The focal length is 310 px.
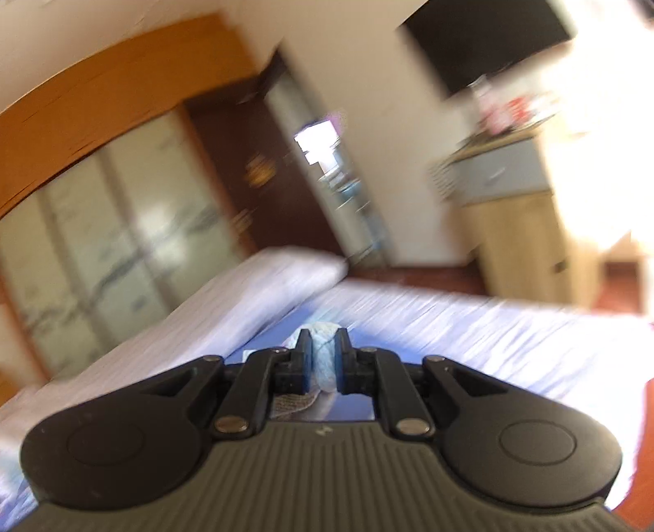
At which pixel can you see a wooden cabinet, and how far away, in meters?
(522, 245), 0.956 meters

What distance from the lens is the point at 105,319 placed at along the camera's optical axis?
1.62 m

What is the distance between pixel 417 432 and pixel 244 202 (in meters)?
2.09

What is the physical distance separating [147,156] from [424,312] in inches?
76.49

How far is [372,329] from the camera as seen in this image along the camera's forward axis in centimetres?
64.1

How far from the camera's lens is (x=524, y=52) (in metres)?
0.78

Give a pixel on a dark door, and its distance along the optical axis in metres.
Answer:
(254,162), 2.031 metres

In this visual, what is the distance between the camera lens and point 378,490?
1.60 inches

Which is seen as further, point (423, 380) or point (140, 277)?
point (140, 277)

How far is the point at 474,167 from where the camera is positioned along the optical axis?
98.6 cm

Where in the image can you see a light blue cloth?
[324,361]

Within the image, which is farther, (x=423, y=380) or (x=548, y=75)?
(x=548, y=75)

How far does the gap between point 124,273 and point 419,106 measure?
1997 mm

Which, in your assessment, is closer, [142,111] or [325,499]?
[325,499]

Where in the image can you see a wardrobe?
[101, 228]

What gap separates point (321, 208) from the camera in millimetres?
2272

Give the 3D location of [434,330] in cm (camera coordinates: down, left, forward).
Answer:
(11.5, -19.1, 51.8)

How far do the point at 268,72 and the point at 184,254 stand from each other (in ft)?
4.92

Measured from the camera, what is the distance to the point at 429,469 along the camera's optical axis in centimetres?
4.4

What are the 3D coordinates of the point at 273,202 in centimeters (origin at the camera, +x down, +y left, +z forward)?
(-43.9, 37.6, 210.6)

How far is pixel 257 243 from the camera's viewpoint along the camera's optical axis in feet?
6.77
